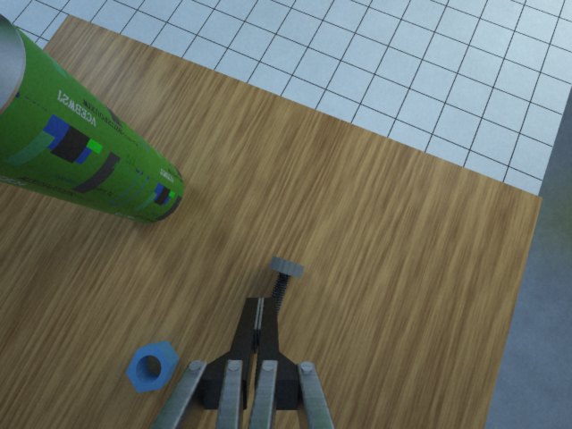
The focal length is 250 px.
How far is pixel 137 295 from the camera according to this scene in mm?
190

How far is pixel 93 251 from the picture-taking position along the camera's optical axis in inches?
7.75

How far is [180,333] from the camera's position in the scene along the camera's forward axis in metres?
0.185

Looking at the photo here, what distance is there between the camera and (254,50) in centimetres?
23.4

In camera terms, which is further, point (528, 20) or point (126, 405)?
point (528, 20)

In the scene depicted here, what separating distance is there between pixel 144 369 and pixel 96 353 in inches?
1.52

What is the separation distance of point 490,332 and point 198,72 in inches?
12.30

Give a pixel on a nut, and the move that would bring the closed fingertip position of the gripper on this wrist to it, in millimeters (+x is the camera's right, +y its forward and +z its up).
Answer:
(142,371), offset (-84, 25, -52)

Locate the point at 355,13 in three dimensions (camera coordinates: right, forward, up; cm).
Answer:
(6.6, 24.1, 19.0)

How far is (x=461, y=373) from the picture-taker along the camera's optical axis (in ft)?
0.584

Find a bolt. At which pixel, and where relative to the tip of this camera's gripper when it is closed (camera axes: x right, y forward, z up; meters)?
(282, 279), offset (0.012, 0.027, 0.011)

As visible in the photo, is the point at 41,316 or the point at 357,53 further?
the point at 357,53

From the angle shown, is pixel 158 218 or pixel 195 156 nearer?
pixel 158 218

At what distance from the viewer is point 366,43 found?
0.234m

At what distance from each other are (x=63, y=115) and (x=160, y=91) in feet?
0.498

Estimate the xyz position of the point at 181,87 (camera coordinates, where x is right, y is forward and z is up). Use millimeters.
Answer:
(-92, 225, 113)

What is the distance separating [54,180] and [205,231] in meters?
0.103

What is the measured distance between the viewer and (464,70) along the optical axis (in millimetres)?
228

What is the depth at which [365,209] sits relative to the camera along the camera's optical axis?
202 mm

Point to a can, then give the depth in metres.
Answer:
(74,140), 0.100 metres
